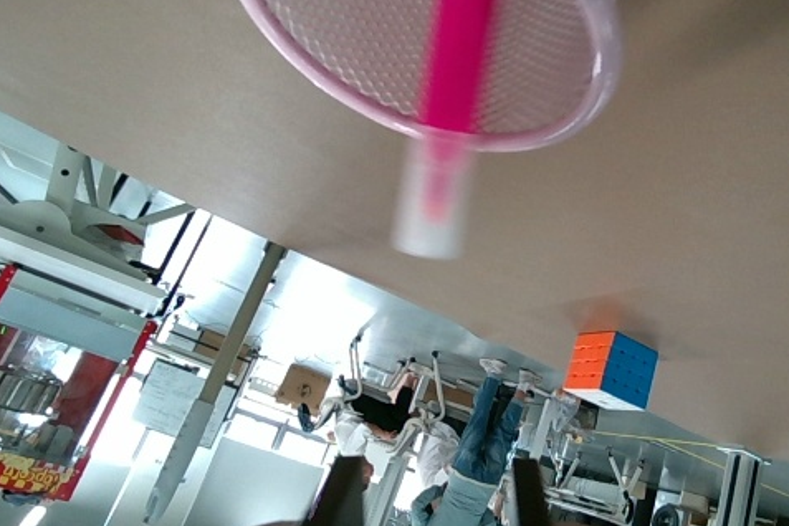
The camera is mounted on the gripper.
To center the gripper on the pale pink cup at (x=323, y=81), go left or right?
Left
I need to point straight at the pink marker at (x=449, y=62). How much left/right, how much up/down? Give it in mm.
4 mm to the right, 108 mm up
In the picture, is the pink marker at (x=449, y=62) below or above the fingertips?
Above
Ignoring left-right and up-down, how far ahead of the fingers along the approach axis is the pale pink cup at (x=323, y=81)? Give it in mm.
13 mm
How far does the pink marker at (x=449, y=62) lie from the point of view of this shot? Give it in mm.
150 mm
